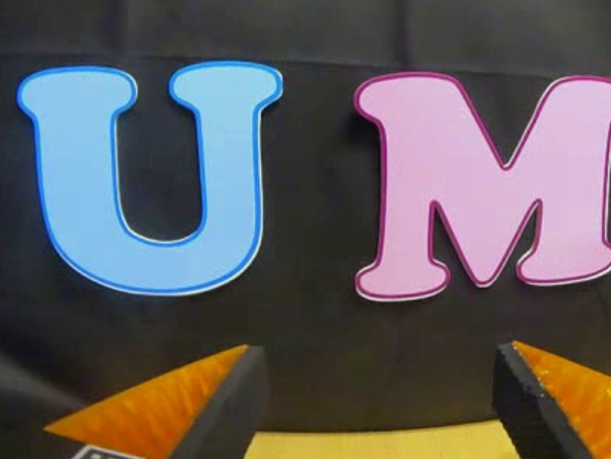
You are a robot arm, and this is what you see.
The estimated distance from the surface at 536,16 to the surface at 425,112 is 21cm.
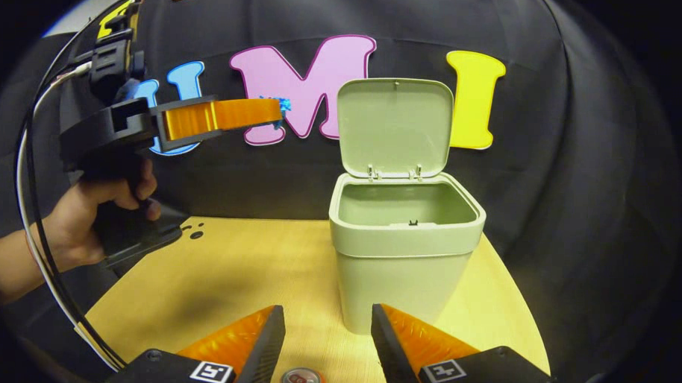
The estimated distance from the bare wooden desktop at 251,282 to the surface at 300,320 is 18cm.
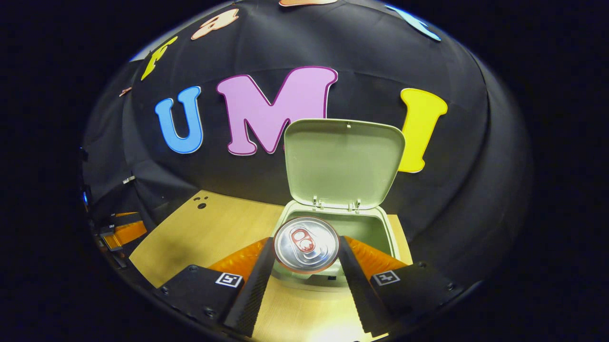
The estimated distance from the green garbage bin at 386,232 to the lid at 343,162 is 15cm.
